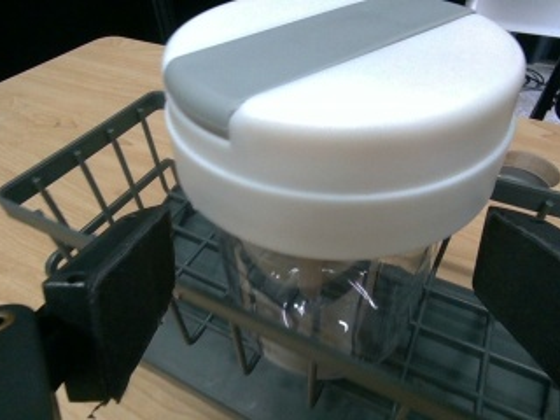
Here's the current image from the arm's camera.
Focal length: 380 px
> Please tell me the depth of the spot at (303, 385) as seen from the camera.
Approx. 6.6 inches
> quick q: the jar at (345, 165) under 1 inch from the cam? (yes/no)
No
> Compute the depth of the spot at (433, 391) in camera coordinates.
Approx. 6.2 inches
